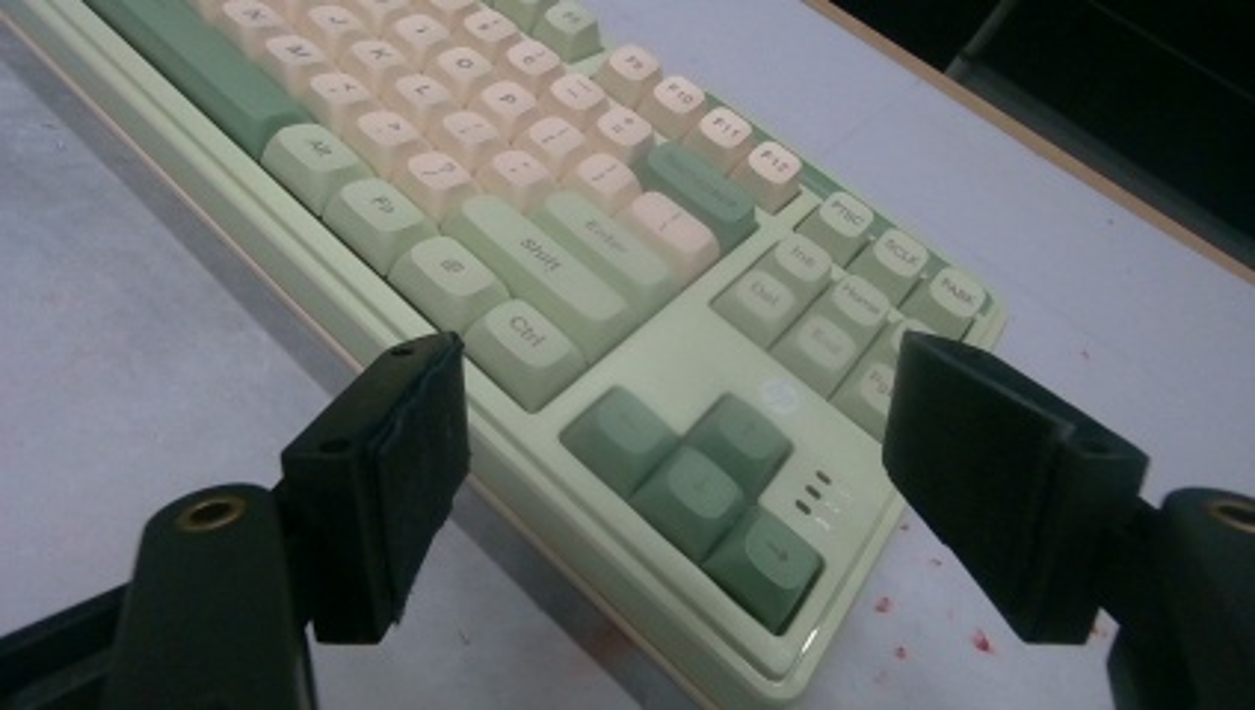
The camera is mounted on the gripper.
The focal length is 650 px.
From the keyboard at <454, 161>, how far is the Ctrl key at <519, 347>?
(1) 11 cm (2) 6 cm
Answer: 2
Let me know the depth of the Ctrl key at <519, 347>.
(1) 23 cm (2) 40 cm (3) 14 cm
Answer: 3
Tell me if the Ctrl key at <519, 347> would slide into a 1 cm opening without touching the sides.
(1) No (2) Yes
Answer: 1
